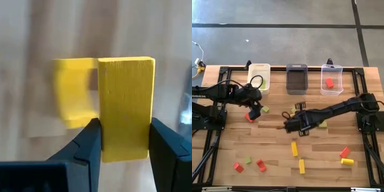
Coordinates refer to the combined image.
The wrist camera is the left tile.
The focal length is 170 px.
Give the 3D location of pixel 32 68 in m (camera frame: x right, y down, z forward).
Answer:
(-0.058, -0.025, 0.162)

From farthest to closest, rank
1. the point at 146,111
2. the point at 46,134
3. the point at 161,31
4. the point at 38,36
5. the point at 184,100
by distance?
the point at 184,100 > the point at 161,31 > the point at 46,134 > the point at 38,36 > the point at 146,111

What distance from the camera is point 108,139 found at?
9.6 cm

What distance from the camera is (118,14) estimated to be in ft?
0.621

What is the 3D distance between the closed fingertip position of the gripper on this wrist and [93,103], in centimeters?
9.1

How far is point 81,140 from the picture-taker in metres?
0.076

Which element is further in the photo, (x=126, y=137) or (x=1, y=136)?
(x=1, y=136)

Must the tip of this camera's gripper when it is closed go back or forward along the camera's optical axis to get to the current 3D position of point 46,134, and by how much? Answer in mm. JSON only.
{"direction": "forward", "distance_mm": 71}

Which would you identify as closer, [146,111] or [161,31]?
[146,111]

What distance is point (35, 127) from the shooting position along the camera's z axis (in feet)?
0.566

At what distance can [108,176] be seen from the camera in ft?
0.742

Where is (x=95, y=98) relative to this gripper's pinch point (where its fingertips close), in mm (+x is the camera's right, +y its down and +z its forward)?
(-17, -16, 88)

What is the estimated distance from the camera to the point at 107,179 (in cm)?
22.7

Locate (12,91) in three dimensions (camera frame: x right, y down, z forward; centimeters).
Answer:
(-7.4, -0.4, 15.8)

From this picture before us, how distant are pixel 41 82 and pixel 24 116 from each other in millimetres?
36

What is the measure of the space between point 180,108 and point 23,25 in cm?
24.0

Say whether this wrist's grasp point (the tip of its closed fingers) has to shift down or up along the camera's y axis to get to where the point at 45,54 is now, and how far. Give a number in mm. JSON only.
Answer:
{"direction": "up", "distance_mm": 58}

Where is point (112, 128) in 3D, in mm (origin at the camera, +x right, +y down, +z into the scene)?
(9, 18, 95)

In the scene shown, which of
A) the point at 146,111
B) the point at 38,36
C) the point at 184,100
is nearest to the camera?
the point at 146,111

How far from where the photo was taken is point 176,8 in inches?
8.87

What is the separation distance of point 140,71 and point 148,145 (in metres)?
0.041

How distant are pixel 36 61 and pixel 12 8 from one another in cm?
4.6

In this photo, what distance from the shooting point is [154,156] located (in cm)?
8.4

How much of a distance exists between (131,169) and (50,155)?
0.121m

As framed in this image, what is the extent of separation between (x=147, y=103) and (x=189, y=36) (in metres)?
0.210

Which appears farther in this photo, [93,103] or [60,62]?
[93,103]

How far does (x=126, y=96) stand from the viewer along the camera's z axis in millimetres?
91
